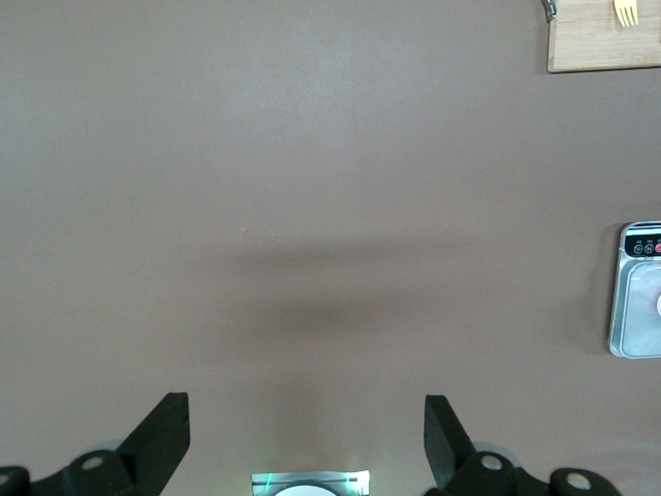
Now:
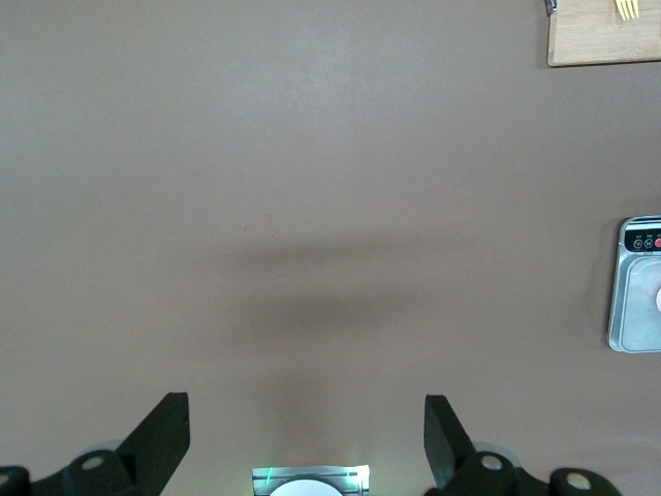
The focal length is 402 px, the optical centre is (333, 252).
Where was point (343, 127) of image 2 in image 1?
[344, 132]
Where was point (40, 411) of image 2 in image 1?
[39, 416]
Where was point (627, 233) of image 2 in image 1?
[627, 238]
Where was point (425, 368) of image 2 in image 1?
[425, 373]
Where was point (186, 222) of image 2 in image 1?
[186, 226]
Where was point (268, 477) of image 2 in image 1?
[267, 483]
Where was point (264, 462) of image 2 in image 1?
[264, 468]
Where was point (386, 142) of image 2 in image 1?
[387, 147]
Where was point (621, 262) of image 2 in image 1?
[621, 268]
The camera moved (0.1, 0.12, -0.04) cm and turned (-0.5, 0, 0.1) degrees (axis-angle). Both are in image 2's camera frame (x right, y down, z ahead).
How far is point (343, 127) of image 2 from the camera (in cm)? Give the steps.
In image 1: (344, 132)
Lens distortion: small
Without the rotation = (344, 132) rotated by (0.5, 0, -0.1) degrees = (344, 128)
Disparity in x = 344 − 343 = 1 px, too small to triangulate
Estimated depth ≈ 52.6 cm
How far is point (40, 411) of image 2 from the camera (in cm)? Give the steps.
In image 1: (39, 416)
Lens distortion: small
Without the rotation = (39, 416) rotated by (0.5, 0, -0.1) degrees = (40, 412)
Disparity in y = 412 − 411 = 1 px, too small to triangulate
Estimated depth ≈ 63.1 cm
